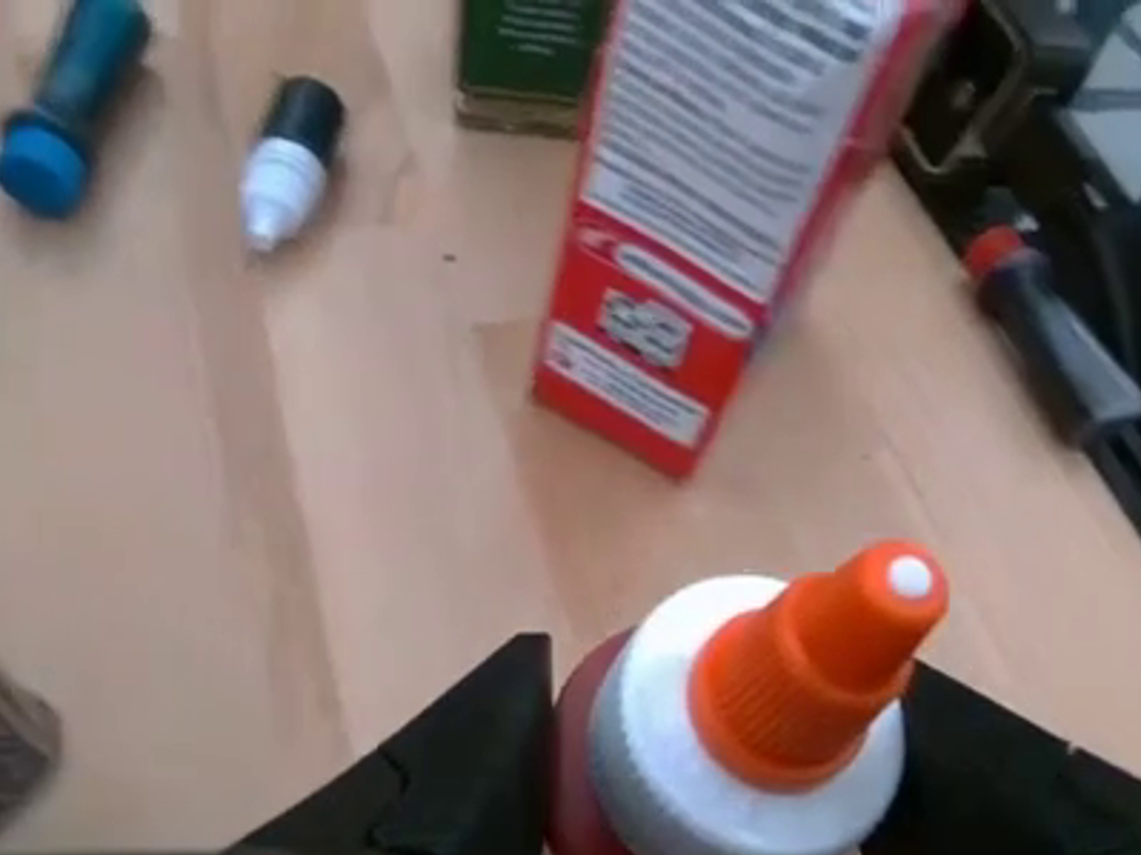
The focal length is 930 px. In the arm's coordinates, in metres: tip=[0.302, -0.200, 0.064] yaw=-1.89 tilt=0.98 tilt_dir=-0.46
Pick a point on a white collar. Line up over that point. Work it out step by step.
White collar: at (664, 830)
Where the gripper would land: (699, 684)
Gap right in the picture ~ -0.010 m
Gap up in the picture ~ -0.023 m
Picture right, in the arm's axes = (cos(yaw), sin(yaw)) = (cos(-1.89), sin(-1.89)) = (-0.314, -0.949)
Picture up, in the arm's axes = (-sin(yaw), cos(yaw)) = (0.949, -0.314)
Move = gap right * picture right + gap up * picture up = -0.010 * (-0.314, -0.949) + (-0.023) * (0.949, -0.314) = (-0.019, 0.017) m
Target = tip + move = (0.302, -0.200) + (-0.019, 0.017) = (0.283, -0.183) m
Distance to move = sqrt((-0.019)**2 + 0.017**2) = 0.025 m
Lined up already (within 0.02 m)? 0.025 >= 0.02, so no
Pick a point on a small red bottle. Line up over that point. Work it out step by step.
Small red bottle: at (727, 816)
Where the gripper would land: (699, 684)
Gap right in the picture ~ -0.006 m, after correcting for the viewing angle (in raw pixels, the point is right of the landing spot)
Gap up in the picture ~ -0.024 m
Picture right, in the arm's axes = (cos(yaw), sin(yaw)) = (cos(-1.89), sin(-1.89)) = (-0.314, -0.949)
Picture up, in the arm's axes = (-sin(yaw), cos(yaw)) = (0.949, -0.314)
Move = gap right * picture right + gap up * picture up = -0.006 * (-0.314, -0.949) + (-0.024) * (0.949, -0.314) = (-0.021, 0.013) m
Target = tip + move = (0.302, -0.200) + (-0.021, 0.013) = (0.281, -0.187) m
Distance to move = sqrt((-0.021)**2 + 0.013**2) = 0.025 m
Lined up already (within 0.02 m)? 0.025 >= 0.02, so no
